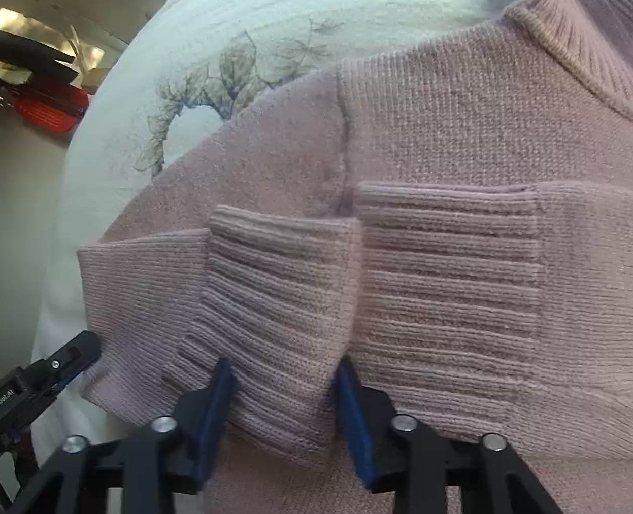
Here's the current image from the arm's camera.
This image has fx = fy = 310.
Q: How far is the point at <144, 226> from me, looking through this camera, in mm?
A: 193 mm.
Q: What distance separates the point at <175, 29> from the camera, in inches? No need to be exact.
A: 10 in.
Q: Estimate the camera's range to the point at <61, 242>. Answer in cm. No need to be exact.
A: 29 cm.
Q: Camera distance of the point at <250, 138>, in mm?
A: 168 mm.
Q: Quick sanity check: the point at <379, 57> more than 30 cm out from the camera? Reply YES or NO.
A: NO.
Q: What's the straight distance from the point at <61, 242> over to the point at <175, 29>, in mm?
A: 294 mm.
